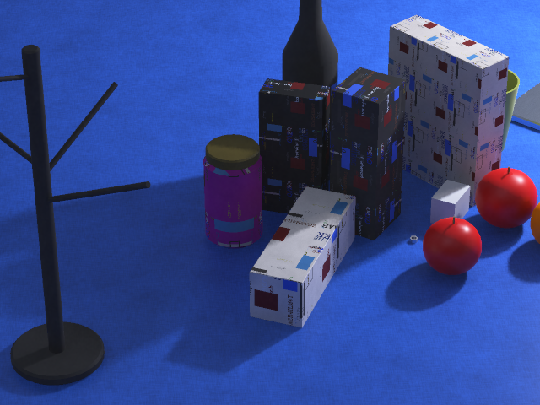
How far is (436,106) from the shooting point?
2351 mm

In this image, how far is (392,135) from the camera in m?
2.257

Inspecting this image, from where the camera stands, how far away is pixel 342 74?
269.3cm

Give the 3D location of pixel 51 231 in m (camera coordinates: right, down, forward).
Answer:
(-0.251, 0.033, 1.987)

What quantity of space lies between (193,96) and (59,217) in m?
0.375

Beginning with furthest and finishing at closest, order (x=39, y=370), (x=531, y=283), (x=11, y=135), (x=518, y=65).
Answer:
(x=518, y=65)
(x=11, y=135)
(x=531, y=283)
(x=39, y=370)

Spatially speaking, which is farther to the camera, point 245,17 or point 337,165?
point 245,17

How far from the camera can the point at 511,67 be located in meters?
2.711

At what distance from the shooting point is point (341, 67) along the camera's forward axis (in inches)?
106.74

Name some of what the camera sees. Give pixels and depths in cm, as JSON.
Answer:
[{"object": "box", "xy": [369, 147], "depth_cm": 223.2}]

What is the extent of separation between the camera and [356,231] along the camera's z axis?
231.2 centimetres

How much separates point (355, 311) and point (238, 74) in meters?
0.641

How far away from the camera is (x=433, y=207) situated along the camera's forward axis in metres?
2.325

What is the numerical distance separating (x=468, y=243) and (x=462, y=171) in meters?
0.189

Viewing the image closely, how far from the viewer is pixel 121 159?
248.3 cm

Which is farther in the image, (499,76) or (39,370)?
(499,76)

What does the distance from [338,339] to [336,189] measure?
25.4 centimetres

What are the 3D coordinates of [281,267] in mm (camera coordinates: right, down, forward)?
(14, 79, 2133)
